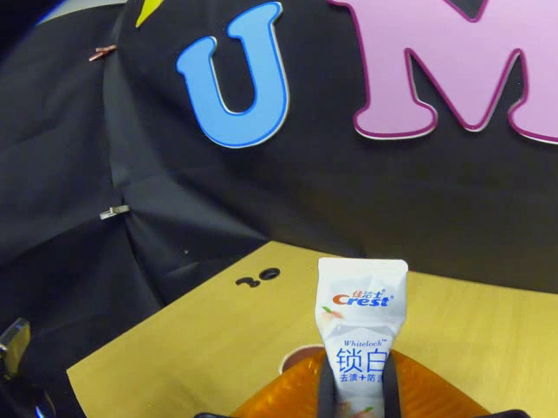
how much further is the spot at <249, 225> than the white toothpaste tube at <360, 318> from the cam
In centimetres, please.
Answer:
70.3 centimetres
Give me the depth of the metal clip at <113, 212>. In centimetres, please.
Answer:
85.7 centimetres
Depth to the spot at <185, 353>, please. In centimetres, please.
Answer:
47.1 centimetres
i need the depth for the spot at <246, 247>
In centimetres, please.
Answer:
86.5 centimetres
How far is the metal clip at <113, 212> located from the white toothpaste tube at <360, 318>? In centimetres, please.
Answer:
97.0 centimetres
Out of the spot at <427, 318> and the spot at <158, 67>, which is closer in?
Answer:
The spot at <427, 318>
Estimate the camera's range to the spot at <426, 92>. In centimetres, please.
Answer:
30.0 centimetres
